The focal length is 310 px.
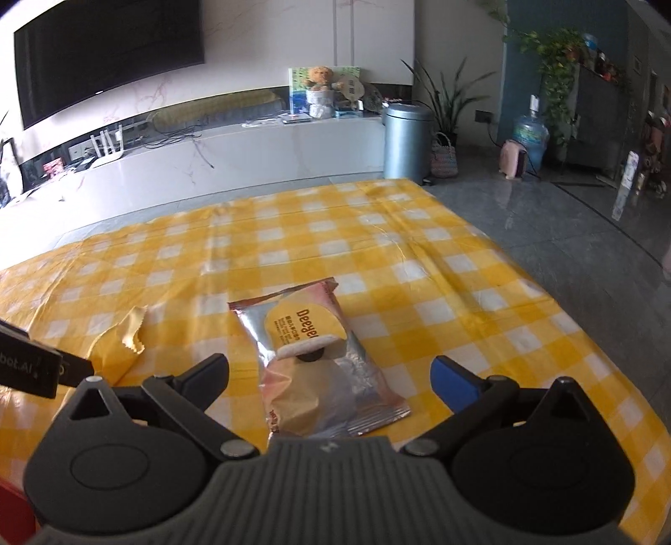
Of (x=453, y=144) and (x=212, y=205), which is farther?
(x=453, y=144)

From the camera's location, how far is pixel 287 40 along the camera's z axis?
123.8 cm

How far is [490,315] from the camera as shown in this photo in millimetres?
238

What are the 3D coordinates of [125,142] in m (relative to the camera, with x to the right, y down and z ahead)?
(-1.098, -0.749, 1.293)

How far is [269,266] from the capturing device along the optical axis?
29.5cm

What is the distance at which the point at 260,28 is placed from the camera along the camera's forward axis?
45.68 inches

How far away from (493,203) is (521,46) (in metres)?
1.32

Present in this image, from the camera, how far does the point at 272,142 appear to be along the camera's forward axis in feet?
4.45

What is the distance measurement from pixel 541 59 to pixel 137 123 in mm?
2693

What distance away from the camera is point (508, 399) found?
72mm

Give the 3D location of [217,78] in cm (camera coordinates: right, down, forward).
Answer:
(-57.6, -104.1, 127.7)

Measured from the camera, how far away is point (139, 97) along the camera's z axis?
1.20 metres

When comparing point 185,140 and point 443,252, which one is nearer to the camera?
point 443,252

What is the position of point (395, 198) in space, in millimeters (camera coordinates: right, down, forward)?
(87, -115, 411)

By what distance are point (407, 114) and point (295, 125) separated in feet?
1.71

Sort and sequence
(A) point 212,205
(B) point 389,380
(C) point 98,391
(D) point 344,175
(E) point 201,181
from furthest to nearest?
(D) point 344,175
(E) point 201,181
(A) point 212,205
(B) point 389,380
(C) point 98,391

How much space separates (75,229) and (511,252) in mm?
2058

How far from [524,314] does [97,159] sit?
1846mm

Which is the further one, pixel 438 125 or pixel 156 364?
pixel 438 125

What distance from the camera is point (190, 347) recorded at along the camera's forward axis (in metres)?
0.22

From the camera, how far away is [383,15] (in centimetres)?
123.4

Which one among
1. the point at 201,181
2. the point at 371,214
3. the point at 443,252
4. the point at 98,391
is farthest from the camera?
the point at 201,181

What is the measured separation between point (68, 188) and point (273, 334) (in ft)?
5.54
